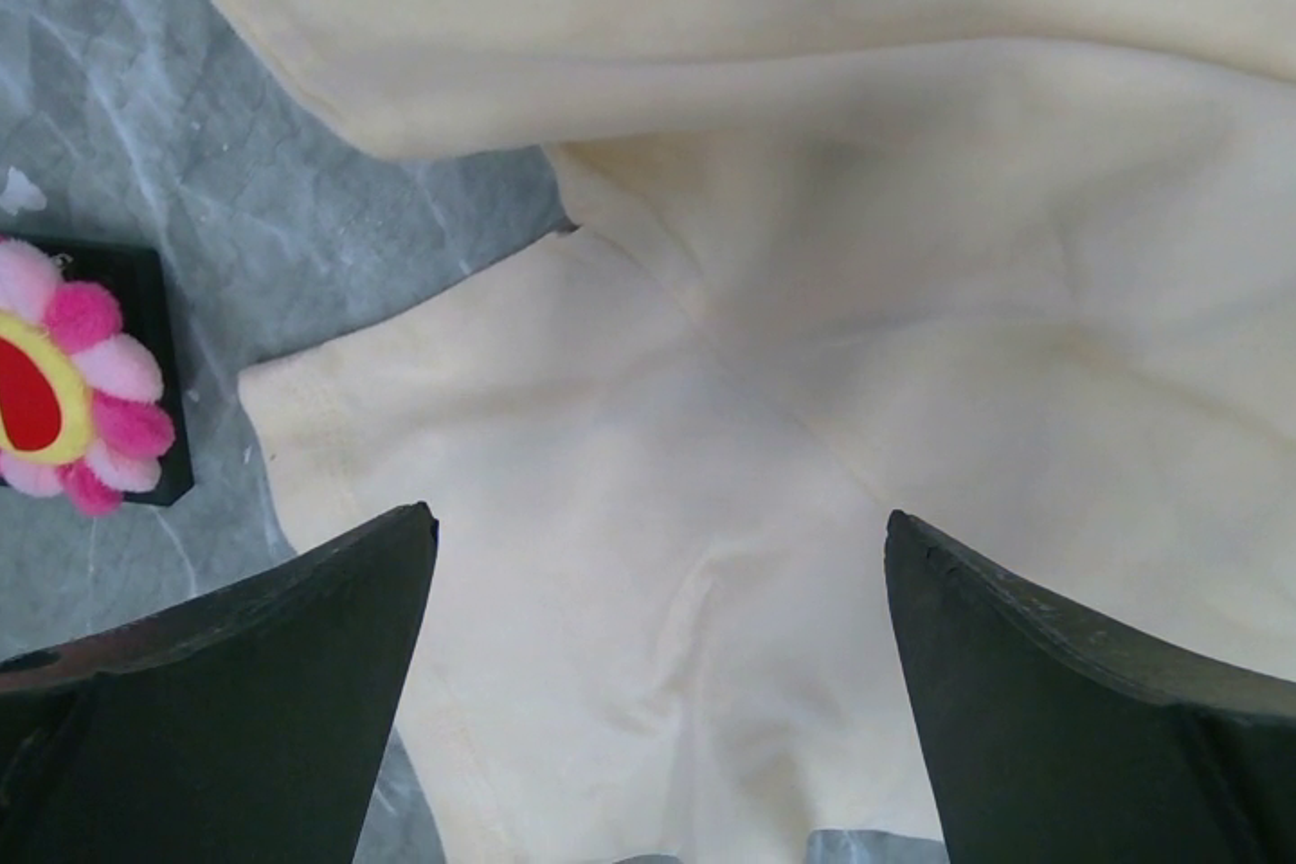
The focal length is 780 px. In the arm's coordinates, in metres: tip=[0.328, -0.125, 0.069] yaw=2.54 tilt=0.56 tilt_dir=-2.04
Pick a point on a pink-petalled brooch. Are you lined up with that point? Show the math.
Pink-petalled brooch: pixel (47, 369)
Spot straight below the gripper: (684, 437)
Error right in the image: about -0.146 m
Error up in the image: about 0.021 m
Image right, in the arm's axes = (cos(yaw), sin(yaw)) = (cos(2.54), sin(2.54)) = (-0.824, 0.566)
Image up, in the arm's axes = (-sin(yaw), cos(yaw)) = (-0.566, -0.824)
Move = error right * image right + error up * image up = -0.146 * (-0.824, 0.566) + 0.021 * (-0.566, -0.824) = (0.108, -0.100) m
Goal = tip + move = (0.328, -0.125) + (0.108, -0.100) = (0.436, -0.225) m
Length of the move = sqrt(0.108^2 + (-0.100)^2) = 0.147 m
Lined up (within 0.02 m)? 0.147 >= 0.02, so no
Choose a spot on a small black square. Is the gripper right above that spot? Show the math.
Small black square: pixel (157, 288)
Spot straight below the gripper: (684, 437)
Error right in the image: about -0.134 m
Error up in the image: about 0.036 m
Image right, in the arm's axes = (cos(yaw), sin(yaw)) = (cos(2.54), sin(2.54)) = (-0.824, 0.566)
Image up, in the arm's axes = (-sin(yaw), cos(yaw)) = (-0.566, -0.824)
Move = error right * image right + error up * image up = -0.134 * (-0.824, 0.566) + 0.036 * (-0.566, -0.824) = (0.090, -0.106) m
Goal = tip + move = (0.328, -0.125) + (0.090, -0.106) = (0.418, -0.231) m
Length of the move = sqrt(0.090^2 + (-0.106)^2) = 0.139 m
Lined up (within 0.02 m)? 0.139 >= 0.02, so no
